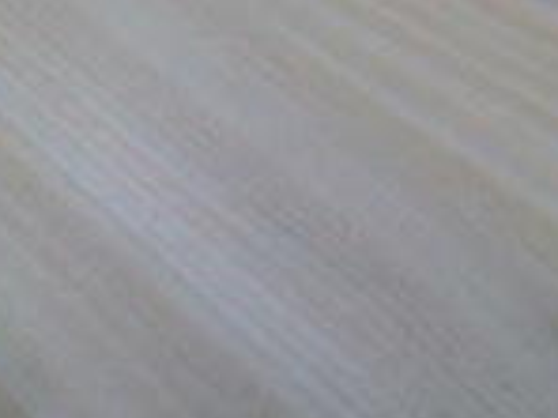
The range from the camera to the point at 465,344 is 12.6 cm.
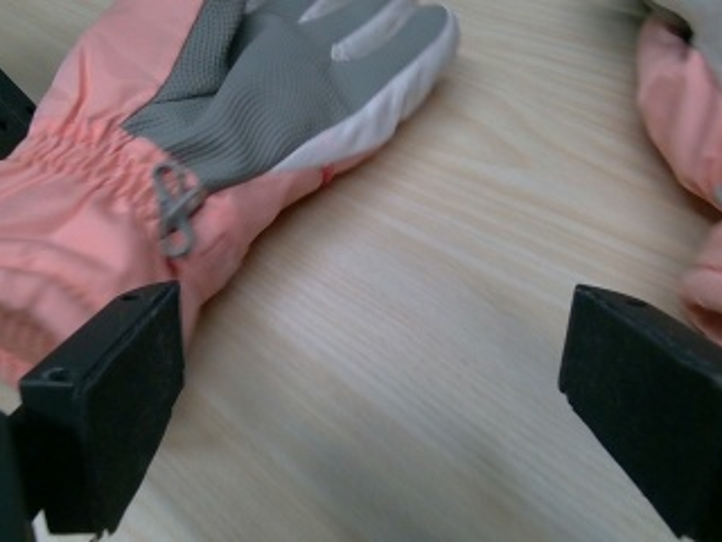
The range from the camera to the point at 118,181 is 12.5 cm.
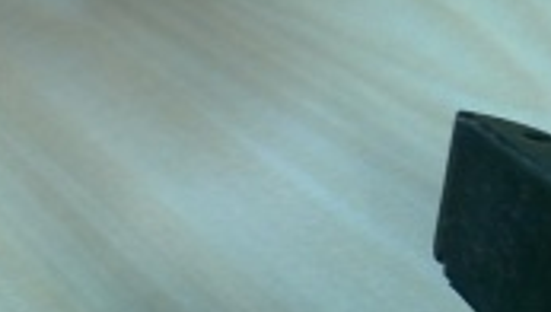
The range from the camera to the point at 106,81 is 16.3 cm.
